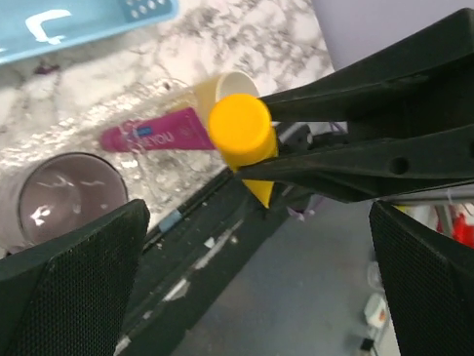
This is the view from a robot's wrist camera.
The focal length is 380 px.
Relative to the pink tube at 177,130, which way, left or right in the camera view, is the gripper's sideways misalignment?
Right
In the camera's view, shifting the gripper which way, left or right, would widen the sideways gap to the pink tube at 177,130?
Right
